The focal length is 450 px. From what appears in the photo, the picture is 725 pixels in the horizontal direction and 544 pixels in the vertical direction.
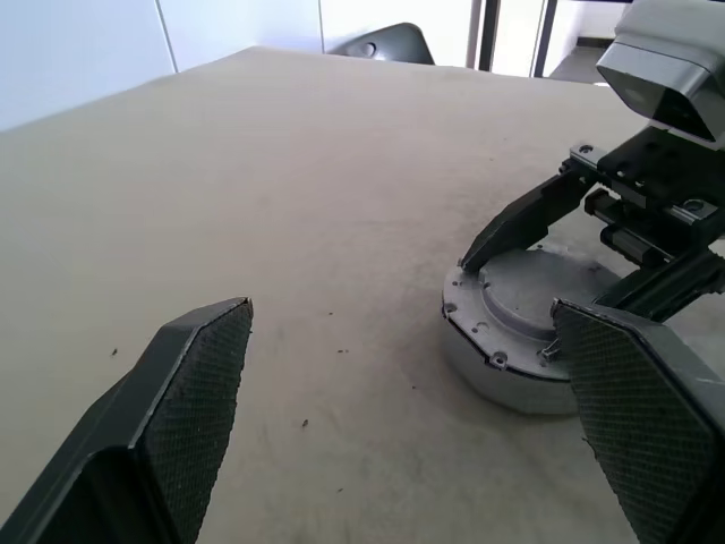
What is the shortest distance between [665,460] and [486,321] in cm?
12.4

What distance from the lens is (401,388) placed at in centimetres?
19.3

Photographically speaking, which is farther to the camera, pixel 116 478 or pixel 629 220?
pixel 629 220

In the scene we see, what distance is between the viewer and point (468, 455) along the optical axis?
16.8 cm

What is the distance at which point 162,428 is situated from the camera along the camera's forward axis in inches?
2.43

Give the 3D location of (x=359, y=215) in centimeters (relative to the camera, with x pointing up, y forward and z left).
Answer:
(4.1, 31.0, 0.1)

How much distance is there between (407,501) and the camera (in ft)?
0.508

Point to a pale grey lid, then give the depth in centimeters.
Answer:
[523, 328], 18.0 centimeters

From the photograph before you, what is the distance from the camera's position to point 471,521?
0.149 metres

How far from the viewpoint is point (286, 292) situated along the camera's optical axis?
0.808ft

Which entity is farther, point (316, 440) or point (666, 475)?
point (316, 440)

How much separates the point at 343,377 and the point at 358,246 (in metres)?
0.103

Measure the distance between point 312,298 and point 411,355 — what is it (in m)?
0.065

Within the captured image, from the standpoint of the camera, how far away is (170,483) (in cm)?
6.3

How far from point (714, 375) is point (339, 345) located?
0.163m

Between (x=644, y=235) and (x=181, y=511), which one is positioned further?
(x=644, y=235)

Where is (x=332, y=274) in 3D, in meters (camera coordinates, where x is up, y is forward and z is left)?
(0.000, 0.258, 0.017)

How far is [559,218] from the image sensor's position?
8.45 inches
